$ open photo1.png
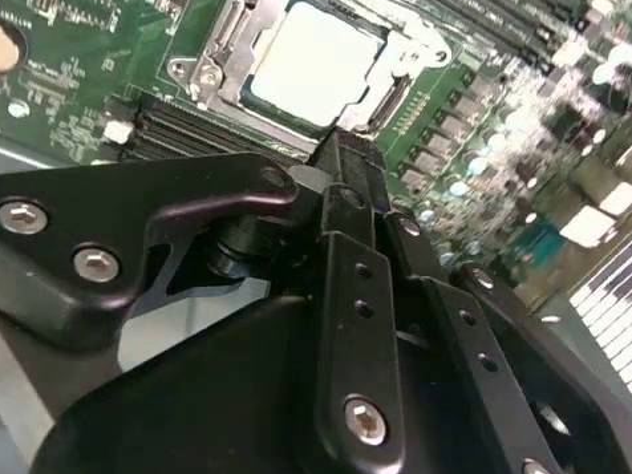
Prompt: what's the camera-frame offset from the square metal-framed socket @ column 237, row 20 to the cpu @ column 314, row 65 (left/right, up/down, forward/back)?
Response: Right by 1.2 inches; down by 0.6 inches; forward by 0.4 inches.

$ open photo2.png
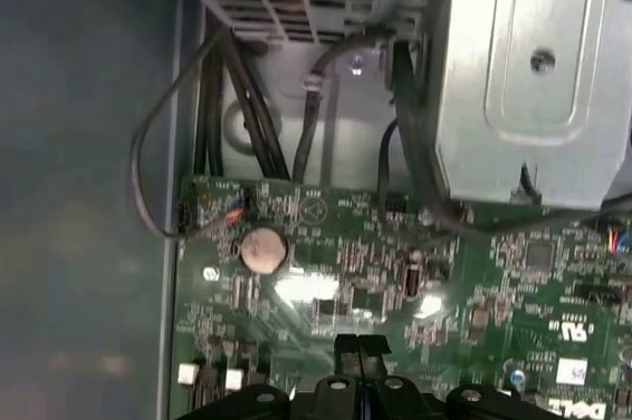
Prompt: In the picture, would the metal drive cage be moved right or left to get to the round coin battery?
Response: Left.

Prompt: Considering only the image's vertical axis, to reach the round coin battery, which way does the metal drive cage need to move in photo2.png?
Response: Down.

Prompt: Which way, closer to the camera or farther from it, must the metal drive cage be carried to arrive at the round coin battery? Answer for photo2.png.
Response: Farther.

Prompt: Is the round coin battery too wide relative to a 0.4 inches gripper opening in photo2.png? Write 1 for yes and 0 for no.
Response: 1

